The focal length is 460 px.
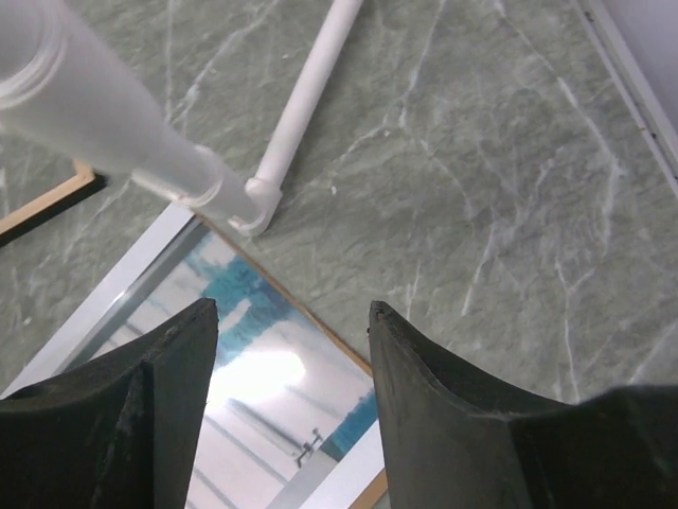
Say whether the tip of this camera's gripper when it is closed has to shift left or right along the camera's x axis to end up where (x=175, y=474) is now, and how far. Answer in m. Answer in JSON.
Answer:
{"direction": "left", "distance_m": 0.021}

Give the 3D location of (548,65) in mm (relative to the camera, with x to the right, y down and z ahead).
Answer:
(187, -170, 422)

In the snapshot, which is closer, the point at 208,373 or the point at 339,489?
the point at 208,373

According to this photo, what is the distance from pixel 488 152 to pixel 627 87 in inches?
5.11

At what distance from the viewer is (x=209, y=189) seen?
0.792 feet

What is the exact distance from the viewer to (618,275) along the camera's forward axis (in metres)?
0.378

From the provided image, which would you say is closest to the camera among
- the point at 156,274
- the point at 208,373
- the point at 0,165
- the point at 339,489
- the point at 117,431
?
the point at 117,431

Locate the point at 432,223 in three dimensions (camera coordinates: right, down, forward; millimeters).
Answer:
(80, -27, 405)

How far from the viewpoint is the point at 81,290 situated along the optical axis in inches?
17.11

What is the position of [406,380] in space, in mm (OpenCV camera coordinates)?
(13, 25, 92)

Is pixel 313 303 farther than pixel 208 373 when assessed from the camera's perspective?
Yes

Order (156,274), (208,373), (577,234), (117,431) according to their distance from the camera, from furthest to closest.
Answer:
(156,274)
(577,234)
(208,373)
(117,431)

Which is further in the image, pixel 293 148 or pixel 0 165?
pixel 0 165

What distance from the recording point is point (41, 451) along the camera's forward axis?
0.050 meters

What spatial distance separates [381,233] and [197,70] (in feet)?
0.858

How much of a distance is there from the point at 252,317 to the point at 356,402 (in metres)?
0.114

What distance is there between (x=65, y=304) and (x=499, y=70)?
469 mm

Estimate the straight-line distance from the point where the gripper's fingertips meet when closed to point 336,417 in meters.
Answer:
0.253

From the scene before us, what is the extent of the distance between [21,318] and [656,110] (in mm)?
614

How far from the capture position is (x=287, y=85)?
0.452 meters

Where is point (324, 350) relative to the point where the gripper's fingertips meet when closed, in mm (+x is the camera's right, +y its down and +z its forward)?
(3, 62, 239)

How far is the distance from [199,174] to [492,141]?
28.5 centimetres

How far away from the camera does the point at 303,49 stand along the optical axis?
45.8cm

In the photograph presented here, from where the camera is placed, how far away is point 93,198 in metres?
0.453

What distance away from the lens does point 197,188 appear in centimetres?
23.1

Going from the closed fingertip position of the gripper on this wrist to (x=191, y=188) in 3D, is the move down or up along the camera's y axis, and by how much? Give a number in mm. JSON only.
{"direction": "up", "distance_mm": 51}

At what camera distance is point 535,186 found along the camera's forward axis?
40.1 centimetres
